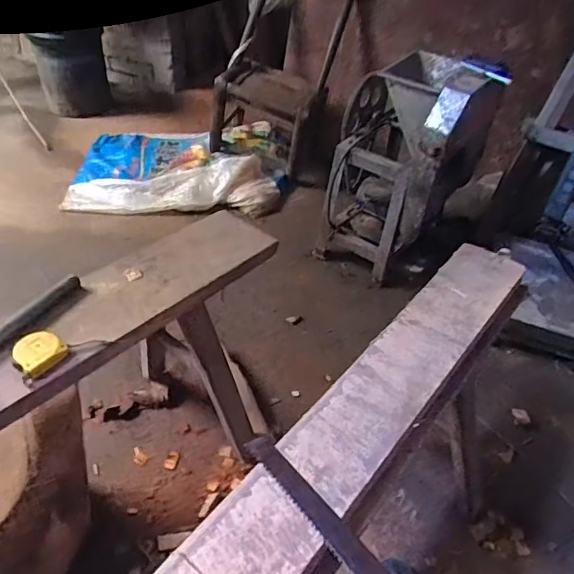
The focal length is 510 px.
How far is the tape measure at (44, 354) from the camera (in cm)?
66.7
